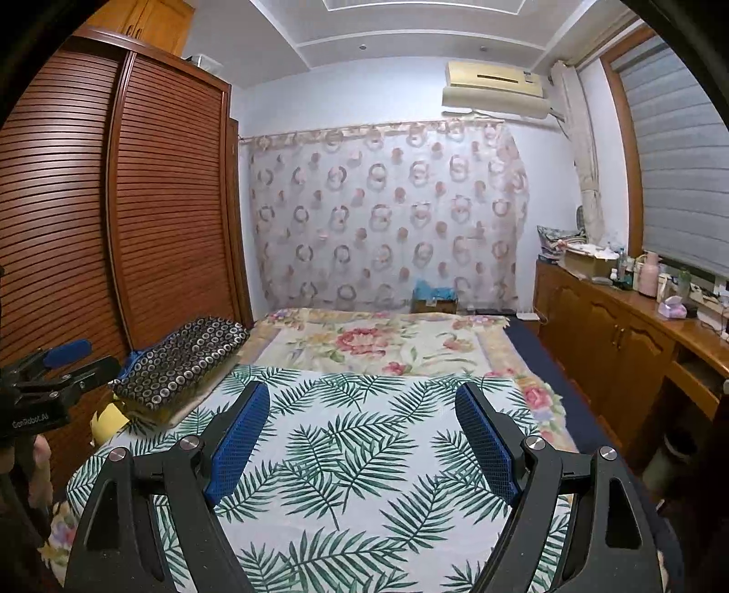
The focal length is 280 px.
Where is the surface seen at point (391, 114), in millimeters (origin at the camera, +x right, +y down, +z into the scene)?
(240, -1549, 1851)

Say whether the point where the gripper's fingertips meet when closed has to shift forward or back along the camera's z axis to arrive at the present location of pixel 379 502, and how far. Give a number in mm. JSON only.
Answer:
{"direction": "forward", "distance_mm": 118}

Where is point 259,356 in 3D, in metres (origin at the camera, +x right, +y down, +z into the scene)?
(-0.406, 0.170, 1.122)

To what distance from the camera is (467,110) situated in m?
1.723

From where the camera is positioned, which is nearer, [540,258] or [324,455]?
[324,455]

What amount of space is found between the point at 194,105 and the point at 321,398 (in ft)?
4.257

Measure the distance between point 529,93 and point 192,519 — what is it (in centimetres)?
259.2

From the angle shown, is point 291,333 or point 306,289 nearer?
point 291,333

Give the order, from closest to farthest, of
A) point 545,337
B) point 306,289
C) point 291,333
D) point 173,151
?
point 173,151 → point 291,333 → point 545,337 → point 306,289

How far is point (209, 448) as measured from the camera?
7.6 cm

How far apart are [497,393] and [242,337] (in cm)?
50.0

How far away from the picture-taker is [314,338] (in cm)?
131.1

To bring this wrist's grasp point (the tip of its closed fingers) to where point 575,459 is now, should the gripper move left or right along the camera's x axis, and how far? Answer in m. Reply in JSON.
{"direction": "right", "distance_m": 0.068}

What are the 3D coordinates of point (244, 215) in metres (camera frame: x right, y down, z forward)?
(-0.969, -0.828, 2.198)

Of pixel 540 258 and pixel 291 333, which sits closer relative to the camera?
pixel 291 333

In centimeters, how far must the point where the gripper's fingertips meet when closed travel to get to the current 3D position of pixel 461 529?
20.3

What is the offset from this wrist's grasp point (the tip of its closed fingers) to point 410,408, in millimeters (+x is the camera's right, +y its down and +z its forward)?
(70, 98, 267)

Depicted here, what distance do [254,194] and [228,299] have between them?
1291mm

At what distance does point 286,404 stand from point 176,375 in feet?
0.640

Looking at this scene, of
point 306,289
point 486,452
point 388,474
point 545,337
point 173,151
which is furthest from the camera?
point 306,289

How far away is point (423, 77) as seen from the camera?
66.91 inches

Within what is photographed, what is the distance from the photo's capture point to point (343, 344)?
1.256 m

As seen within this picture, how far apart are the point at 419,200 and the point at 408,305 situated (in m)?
0.827

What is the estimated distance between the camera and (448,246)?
82.41 inches

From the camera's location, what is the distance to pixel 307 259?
7.522 feet

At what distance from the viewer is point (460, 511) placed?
225 millimetres

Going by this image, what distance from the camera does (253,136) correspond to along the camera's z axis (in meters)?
2.052
